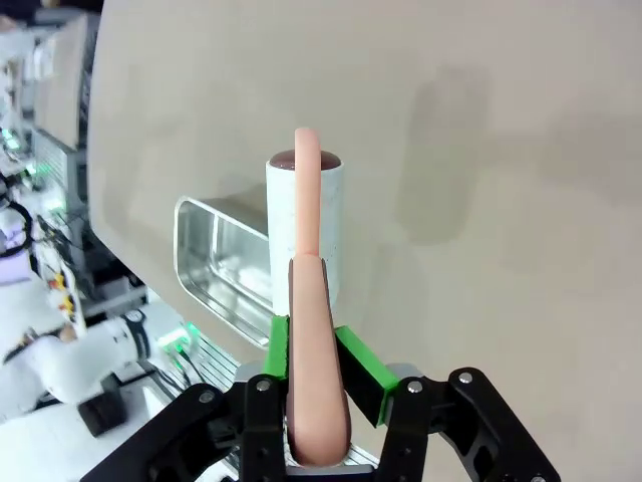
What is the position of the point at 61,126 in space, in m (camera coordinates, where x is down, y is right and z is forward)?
(-0.594, -1.281, 1.392)

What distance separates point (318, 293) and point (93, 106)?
79.7cm

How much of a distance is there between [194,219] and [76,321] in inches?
69.55

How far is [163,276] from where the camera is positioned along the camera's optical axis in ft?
1.945

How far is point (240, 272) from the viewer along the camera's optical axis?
0.457 m

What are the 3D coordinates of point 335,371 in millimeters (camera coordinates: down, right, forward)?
(40, 4, 113)

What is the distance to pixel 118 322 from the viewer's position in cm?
74.1

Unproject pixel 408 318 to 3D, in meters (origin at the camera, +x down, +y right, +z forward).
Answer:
(0.067, 0.081, 0.329)

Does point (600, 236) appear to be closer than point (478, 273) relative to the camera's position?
Yes

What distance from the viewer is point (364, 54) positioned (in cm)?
29.4

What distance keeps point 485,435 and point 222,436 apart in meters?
0.079

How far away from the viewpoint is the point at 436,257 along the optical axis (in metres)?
0.301

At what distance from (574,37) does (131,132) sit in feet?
2.108

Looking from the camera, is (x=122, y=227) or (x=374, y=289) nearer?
(x=374, y=289)

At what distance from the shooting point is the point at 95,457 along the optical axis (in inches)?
85.97

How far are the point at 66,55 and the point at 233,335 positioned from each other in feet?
5.494

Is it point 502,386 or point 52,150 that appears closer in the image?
point 502,386

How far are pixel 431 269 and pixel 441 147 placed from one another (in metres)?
0.105

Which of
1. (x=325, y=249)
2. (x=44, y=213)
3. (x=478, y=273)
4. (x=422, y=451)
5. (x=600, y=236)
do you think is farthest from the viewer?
(x=44, y=213)

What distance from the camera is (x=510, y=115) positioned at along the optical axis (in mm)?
238

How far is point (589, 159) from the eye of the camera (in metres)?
0.208

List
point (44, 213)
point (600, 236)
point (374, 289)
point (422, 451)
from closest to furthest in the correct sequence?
point (422, 451), point (600, 236), point (374, 289), point (44, 213)

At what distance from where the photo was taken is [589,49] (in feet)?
0.608
